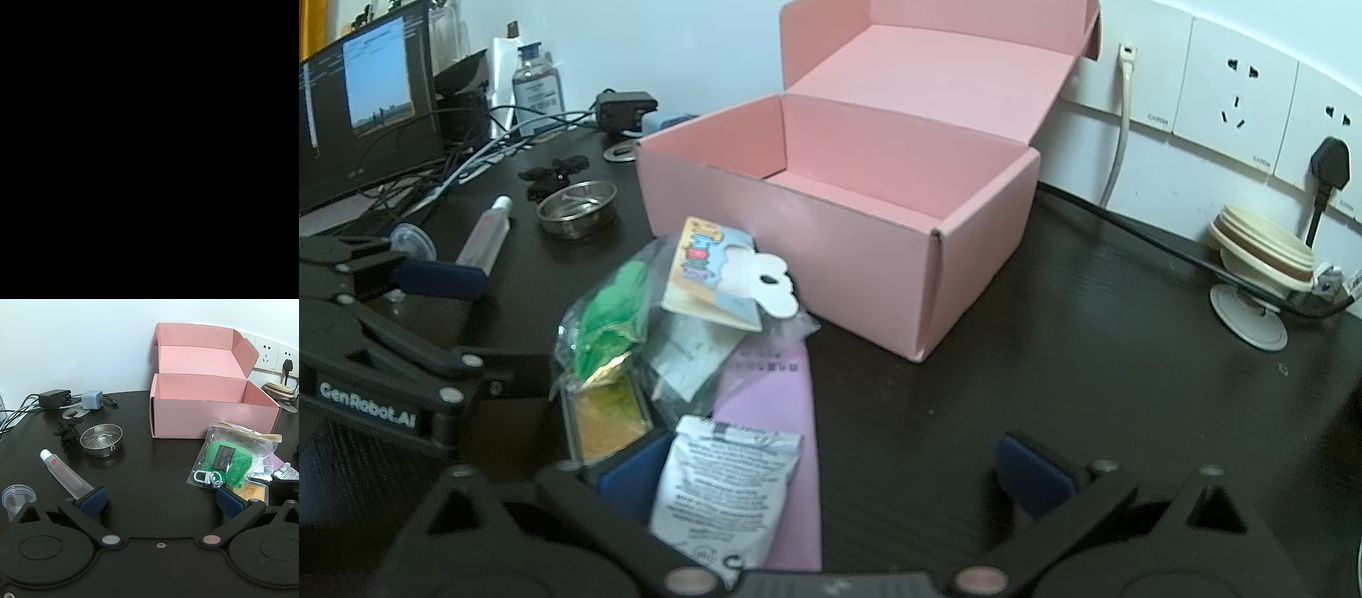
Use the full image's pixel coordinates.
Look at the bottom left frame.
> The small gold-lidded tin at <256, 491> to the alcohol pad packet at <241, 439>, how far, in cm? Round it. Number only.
6
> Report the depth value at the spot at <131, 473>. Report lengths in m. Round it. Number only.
0.18
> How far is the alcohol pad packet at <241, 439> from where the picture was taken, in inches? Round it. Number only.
6
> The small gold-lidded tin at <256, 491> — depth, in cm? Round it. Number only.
14
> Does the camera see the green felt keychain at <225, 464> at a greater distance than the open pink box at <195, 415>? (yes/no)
no
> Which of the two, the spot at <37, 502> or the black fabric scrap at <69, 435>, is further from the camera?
black fabric scrap at <69, 435>
